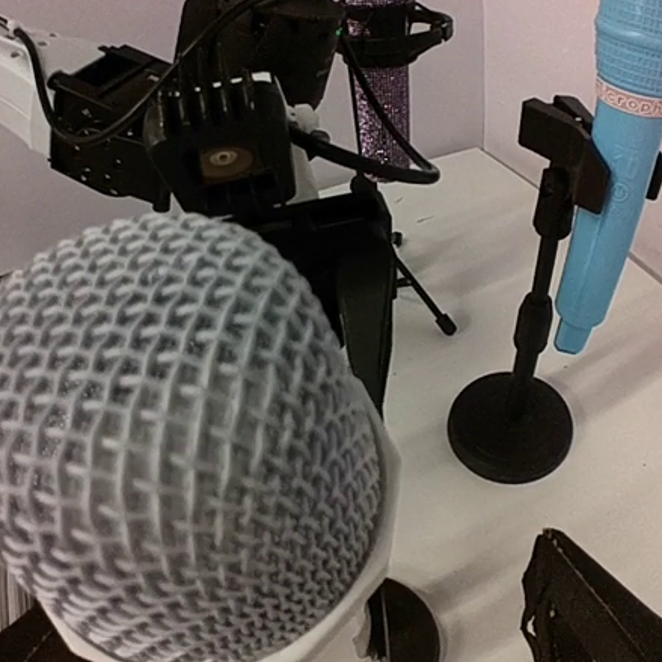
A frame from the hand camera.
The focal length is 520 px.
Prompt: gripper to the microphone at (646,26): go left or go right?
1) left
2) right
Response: 2

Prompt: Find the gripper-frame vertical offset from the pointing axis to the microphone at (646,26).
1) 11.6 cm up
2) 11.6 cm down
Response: 1

